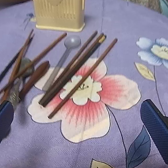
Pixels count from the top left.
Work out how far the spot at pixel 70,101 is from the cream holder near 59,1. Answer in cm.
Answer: Approximately 25.6 centimeters.
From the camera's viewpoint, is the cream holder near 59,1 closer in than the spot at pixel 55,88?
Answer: Nope
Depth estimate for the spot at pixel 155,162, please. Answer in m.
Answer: 0.151 meters or so.
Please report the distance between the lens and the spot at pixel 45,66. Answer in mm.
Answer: Around 266 millimeters.
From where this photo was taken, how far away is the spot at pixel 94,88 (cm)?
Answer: Its depth is about 24.2 centimeters.
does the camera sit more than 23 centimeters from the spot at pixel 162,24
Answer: Yep
